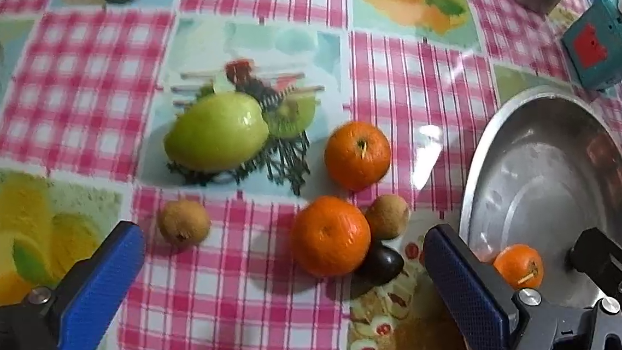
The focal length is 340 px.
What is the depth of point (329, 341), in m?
0.16
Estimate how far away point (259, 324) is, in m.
0.16
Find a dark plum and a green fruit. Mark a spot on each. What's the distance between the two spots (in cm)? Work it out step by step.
Dark plum: pixel (380, 263), depth ≈ 15.4 cm
Green fruit: pixel (216, 132), depth ≈ 16.2 cm
Difference in the image plane ≈ 10.5 cm
Depth difference = 16.2 - 15.4 = 0.8 cm
Straight-line distance = sqrt(difference in the image plane^2 + depth difference^2) = sqrt(10.5^2 + 0.8^2) = 10.5 cm
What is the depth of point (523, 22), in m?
0.27
